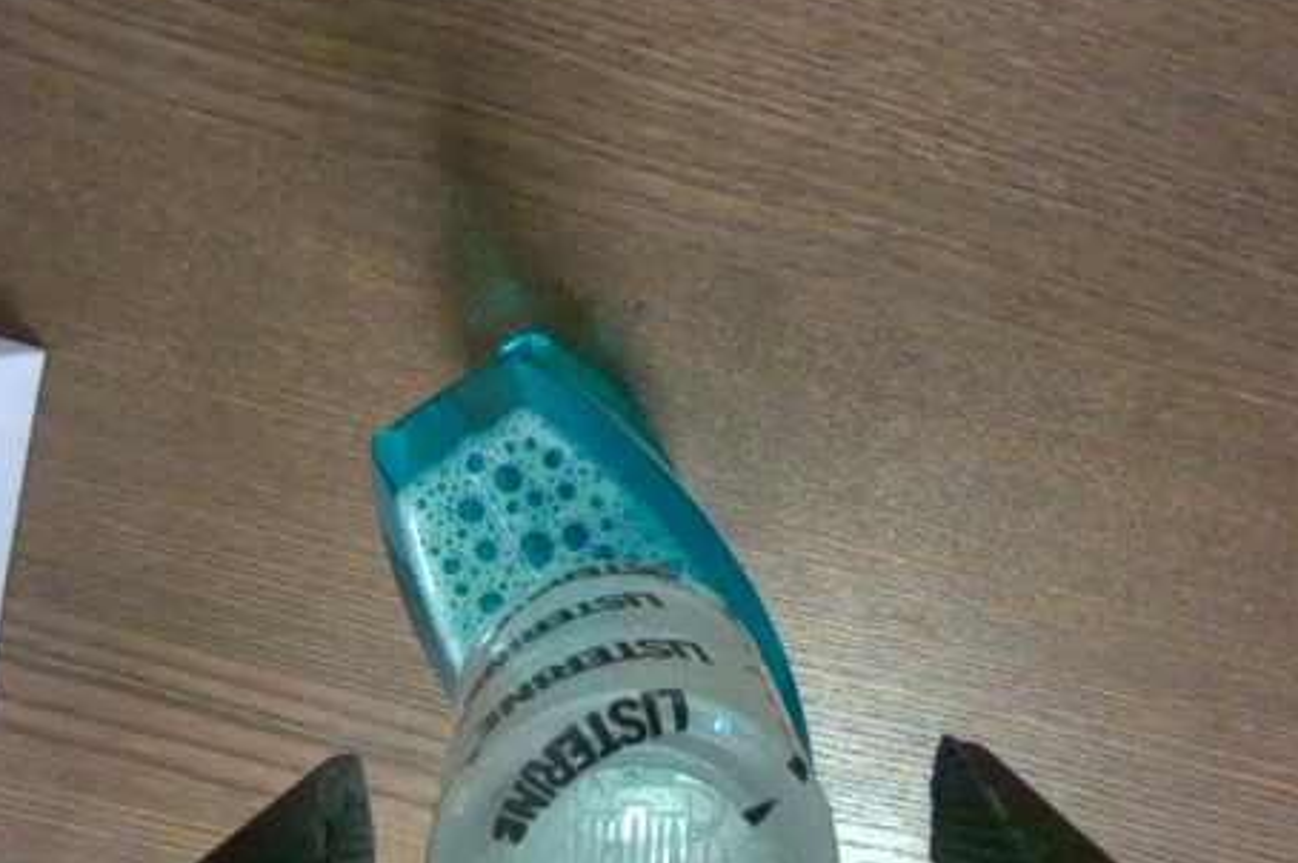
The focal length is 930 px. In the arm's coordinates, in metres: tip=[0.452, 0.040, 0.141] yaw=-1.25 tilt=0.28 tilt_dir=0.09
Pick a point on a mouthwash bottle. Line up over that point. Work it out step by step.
Mouthwash bottle: at (564, 575)
Spot straight below the gripper: (613, 809)
Gap right in the image ≈ -0.005 m
Gap up in the image ≈ 0.025 m
Image right, in the arm's axes = (cos(yaw), sin(yaw)) = (cos(-1.25), sin(-1.25)) = (0.315, -0.949)
Image up, in the arm's axes = (-sin(yaw), cos(yaw)) = (0.949, 0.315)
Move = gap right × image right + gap up × image up = -0.005 × (0.315, -0.949) + 0.025 × (0.949, 0.315) = (0.022, 0.013) m
New position = tip + move = (0.452, 0.040) + (0.022, 0.013) = (0.474, 0.053) m
Distance to move = √(0.022² + 0.013²) = 0.026 m
Already lined up (within 0.02 m)? 0.026 ≥ 0.02, so no
